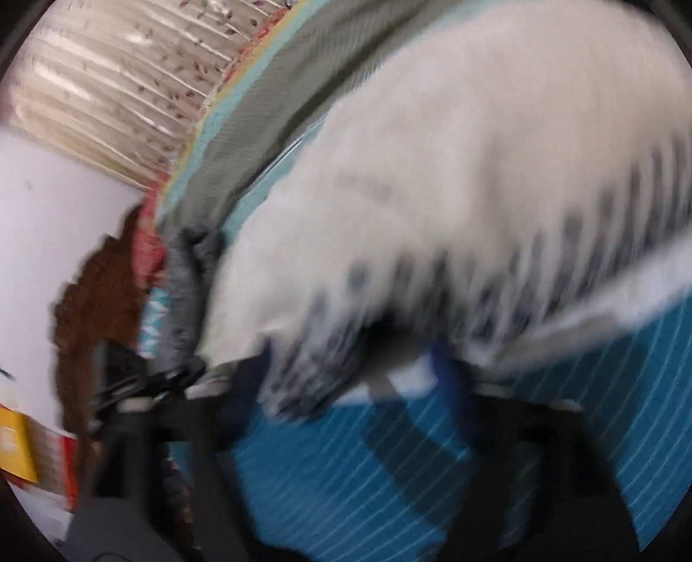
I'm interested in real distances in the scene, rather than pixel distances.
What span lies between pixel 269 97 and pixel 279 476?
0.607 meters

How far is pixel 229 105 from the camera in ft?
1.615

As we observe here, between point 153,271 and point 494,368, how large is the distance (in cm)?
97.7

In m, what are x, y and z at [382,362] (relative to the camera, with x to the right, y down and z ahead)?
(0.018, 0.049, 0.149)

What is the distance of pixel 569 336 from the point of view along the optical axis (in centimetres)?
8.2

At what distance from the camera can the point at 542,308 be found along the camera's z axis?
0.094 meters

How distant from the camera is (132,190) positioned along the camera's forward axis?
1.084 metres

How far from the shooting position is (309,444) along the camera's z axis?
16.4 cm

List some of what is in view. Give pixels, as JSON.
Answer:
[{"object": "garment", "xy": [454, 181]}]

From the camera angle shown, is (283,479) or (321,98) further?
(321,98)

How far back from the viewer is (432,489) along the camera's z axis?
0.096m

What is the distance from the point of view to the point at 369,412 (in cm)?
14.2

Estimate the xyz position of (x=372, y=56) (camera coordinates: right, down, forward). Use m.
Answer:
(0.036, -0.387, 0.344)

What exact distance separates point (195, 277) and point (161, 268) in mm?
394

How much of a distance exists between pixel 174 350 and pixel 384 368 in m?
0.516

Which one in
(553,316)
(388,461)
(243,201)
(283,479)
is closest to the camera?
(553,316)

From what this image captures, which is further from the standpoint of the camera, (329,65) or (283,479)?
(329,65)

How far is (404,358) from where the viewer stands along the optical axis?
0.140m
